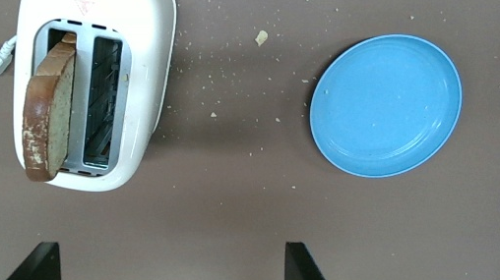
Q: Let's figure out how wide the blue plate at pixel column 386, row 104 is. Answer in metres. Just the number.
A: 0.196
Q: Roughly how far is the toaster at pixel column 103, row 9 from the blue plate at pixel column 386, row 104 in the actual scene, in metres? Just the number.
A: 0.396
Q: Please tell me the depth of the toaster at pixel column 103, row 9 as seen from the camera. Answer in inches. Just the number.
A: 12.9
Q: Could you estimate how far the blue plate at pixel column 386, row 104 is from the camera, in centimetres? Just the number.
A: 51.7
